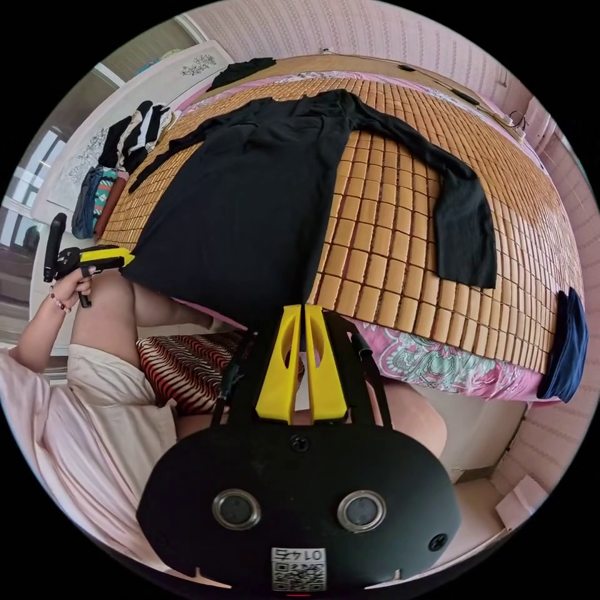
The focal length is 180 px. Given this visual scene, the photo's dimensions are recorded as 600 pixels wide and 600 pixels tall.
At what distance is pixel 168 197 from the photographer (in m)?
0.273

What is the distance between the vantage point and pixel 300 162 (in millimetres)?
217

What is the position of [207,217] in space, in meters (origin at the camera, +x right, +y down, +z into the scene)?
(-0.149, -0.141, 0.239)

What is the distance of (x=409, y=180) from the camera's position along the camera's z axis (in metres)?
0.187

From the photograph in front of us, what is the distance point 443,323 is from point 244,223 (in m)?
0.287

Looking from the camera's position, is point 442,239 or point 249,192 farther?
point 249,192

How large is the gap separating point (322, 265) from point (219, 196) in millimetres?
211

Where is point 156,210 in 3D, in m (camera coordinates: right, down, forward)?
(-0.322, -0.212, 0.278)

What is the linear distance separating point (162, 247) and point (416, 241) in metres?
0.410

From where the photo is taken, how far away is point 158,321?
51.7cm

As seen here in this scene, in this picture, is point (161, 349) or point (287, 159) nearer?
point (287, 159)

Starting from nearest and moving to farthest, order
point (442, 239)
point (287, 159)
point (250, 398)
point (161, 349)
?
point (250, 398)
point (442, 239)
point (287, 159)
point (161, 349)

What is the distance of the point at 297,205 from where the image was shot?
0.694 ft

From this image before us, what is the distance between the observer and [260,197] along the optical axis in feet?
0.732

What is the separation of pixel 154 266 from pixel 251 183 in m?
0.236

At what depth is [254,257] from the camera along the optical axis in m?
0.217

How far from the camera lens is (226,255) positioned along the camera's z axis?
226 millimetres

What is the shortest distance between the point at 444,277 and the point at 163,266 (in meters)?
0.431

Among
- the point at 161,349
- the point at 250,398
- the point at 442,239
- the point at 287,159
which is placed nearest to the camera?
the point at 250,398

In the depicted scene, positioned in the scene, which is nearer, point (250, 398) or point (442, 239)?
point (250, 398)

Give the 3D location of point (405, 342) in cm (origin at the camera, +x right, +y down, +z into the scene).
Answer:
(12.1, 4.3, 17.8)

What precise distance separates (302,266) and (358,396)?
0.540 feet

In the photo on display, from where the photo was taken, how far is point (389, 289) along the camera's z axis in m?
0.182
